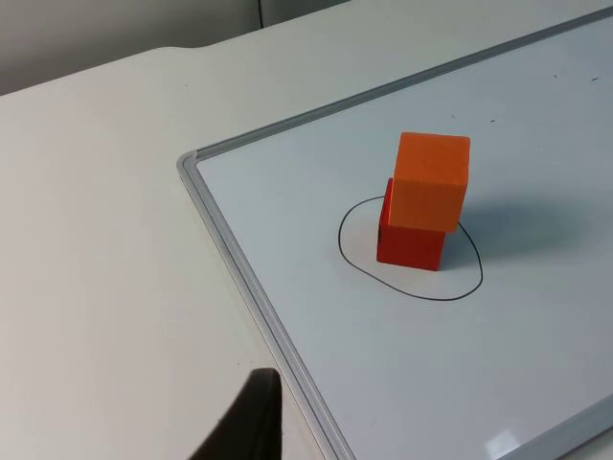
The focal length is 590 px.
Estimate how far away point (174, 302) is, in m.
0.472
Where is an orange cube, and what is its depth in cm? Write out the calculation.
Position in the image: (431, 172)
Edges: (424, 229), (435, 134)
Size in the image = sqrt((435 - 424)**2 + (229 - 134)**2) = 96 px
Real size ~ 6.8 cm
Depth = focal length * real size / size in the image = 590 * 6.8 / 96 = 41.8 cm
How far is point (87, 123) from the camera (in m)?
0.641
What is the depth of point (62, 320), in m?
0.468
